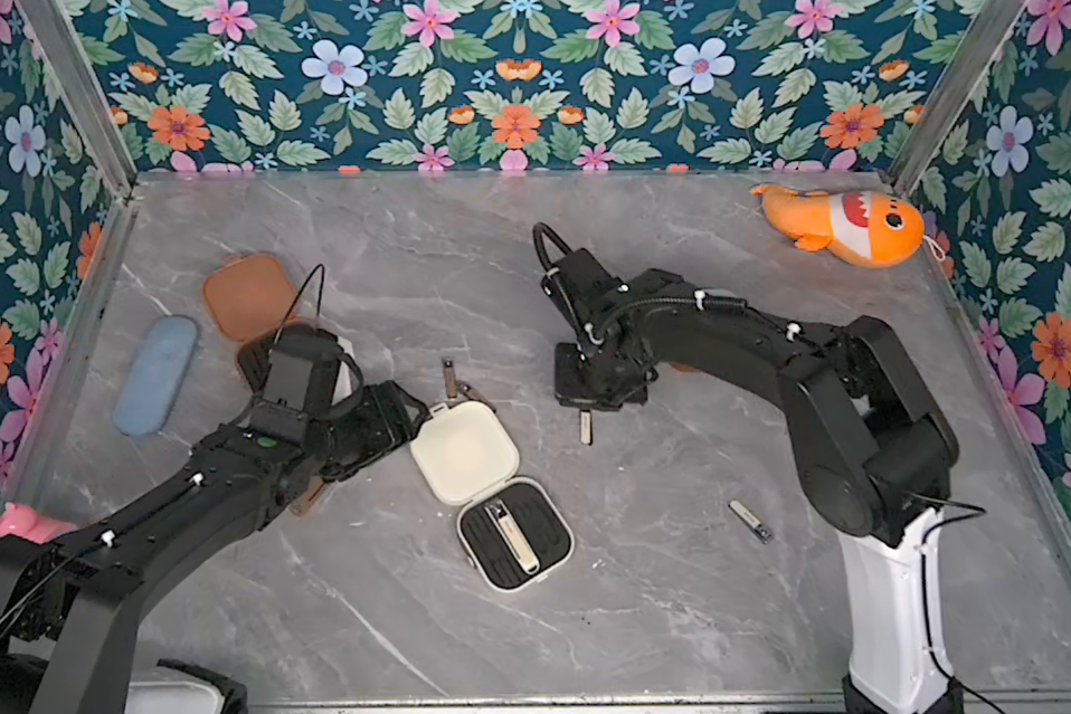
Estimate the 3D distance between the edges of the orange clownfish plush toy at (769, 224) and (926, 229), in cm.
19.1
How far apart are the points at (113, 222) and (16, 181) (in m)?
0.22
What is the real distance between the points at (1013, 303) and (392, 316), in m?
0.79
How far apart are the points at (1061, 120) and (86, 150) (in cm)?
126.2
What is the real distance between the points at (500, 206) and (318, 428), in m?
0.54
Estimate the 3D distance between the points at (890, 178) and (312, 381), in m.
0.97
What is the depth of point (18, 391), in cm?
102.1
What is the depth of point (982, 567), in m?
0.87
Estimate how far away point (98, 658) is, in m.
0.43
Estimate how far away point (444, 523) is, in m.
0.90
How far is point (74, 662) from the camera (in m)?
0.43
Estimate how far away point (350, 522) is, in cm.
90.5
